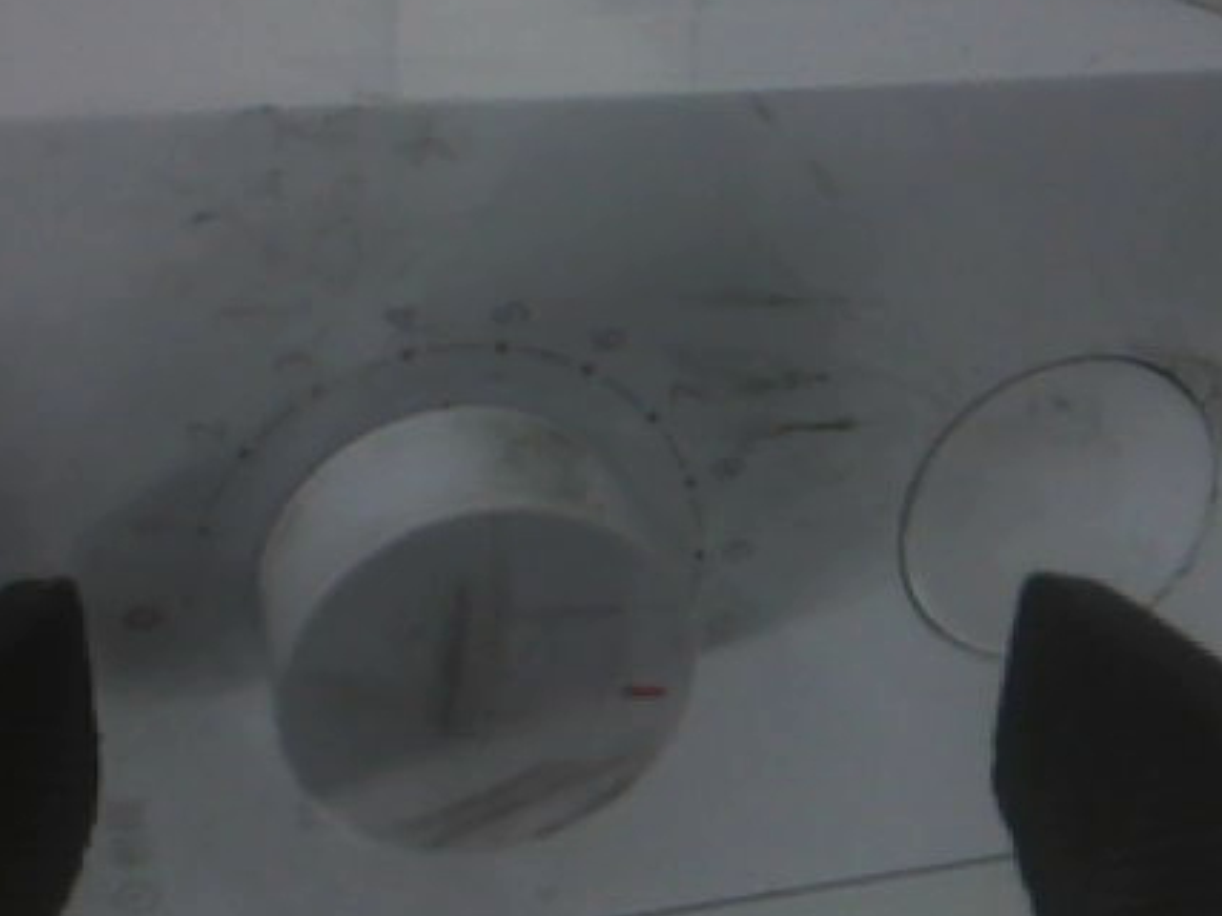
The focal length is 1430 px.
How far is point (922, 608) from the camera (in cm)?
14.8
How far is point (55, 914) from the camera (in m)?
0.11
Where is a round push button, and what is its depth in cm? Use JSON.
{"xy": [1057, 496], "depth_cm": 14.6}
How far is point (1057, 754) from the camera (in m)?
0.11
